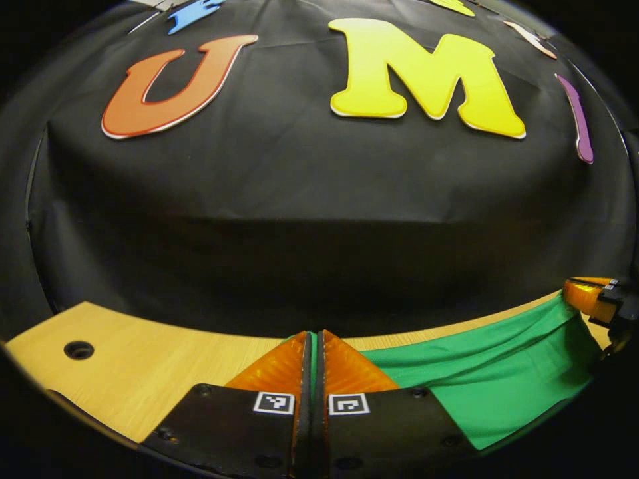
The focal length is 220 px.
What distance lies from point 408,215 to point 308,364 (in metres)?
0.236

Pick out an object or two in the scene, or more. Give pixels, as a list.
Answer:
- green shirt (501, 382)
- wooden table (128, 372)

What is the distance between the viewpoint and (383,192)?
0.843 ft

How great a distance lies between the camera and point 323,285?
0.285m

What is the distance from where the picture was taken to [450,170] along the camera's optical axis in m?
0.254

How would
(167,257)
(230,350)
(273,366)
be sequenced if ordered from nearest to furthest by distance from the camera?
(273,366) → (230,350) → (167,257)

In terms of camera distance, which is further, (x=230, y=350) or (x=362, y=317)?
(x=362, y=317)

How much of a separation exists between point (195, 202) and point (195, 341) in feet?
0.704

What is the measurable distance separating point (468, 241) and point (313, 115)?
310mm

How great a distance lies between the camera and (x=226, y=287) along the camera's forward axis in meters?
0.281

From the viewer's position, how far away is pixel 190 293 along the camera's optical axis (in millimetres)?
282

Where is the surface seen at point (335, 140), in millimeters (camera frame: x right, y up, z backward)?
(19, 147, -251)

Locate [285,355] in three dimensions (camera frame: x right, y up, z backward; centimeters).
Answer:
(-1.9, -7.3, -10.1)

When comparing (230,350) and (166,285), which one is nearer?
(230,350)

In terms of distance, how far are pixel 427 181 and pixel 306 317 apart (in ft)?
0.911

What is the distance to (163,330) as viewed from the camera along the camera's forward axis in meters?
0.224

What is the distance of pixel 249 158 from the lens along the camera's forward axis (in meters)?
0.250

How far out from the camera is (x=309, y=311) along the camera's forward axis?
0.289 meters
